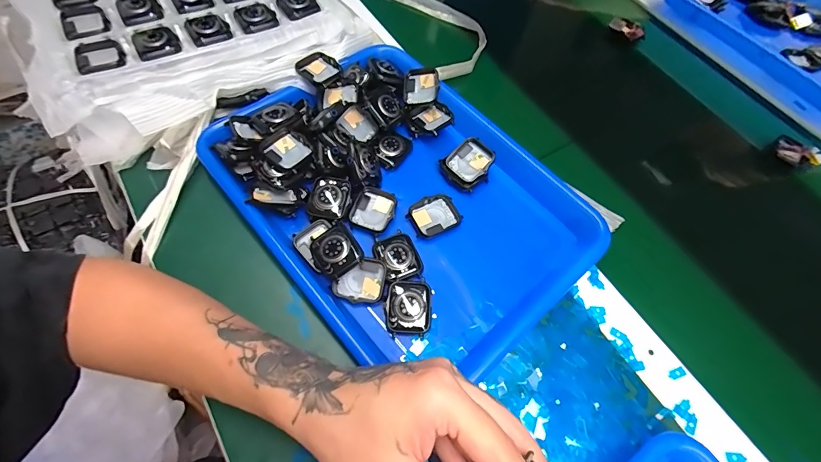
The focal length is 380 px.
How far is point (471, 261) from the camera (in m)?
0.33
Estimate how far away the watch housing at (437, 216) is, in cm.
35.8
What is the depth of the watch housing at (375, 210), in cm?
35.7
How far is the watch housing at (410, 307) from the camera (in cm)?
31.3
